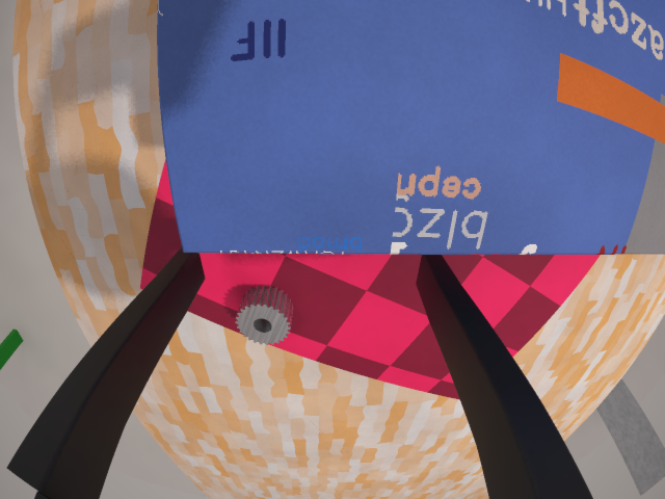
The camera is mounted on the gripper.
The estimated depth of the gear located at [268, 309] from the camera is 16.6 cm.
The actual distance between the gear located at [268, 309] and the box located at [415, 126] is close to 13.9 cm.
In camera coordinates, the box located at [415, 126] has a depth of 4.8 cm.
The front-to-back separation from the point at [124, 258] back to the point at [414, 360] is 4.3 cm.
From the lens, the point at [232, 425] is about 26.7 cm away.
The point at [398, 469] lies at roughly 33.0 cm from the camera.
The camera's distance to the point at [128, 77] comes out to 12.0 cm.
